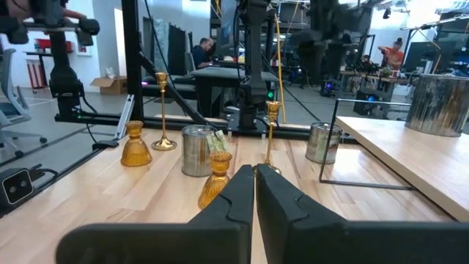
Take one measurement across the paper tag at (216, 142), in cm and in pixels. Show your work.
Actual size ≈ 3.7 cm
Edge pixels: (209, 145), (226, 140)
Size in the image = √((226 − 209)² + (145 − 140)²) = 18 px
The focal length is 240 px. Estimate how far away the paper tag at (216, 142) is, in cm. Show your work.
Depth = focal length × actual size / size in the image = 240 × 3.7 / 18 = 49.3 cm
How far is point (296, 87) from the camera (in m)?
6.154
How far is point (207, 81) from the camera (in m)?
1.211
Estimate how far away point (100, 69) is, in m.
5.084
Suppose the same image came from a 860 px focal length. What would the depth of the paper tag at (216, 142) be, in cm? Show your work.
Depth = focal length × actual size / size in the image = 860 × 3.7 / 18 = 176.8 cm
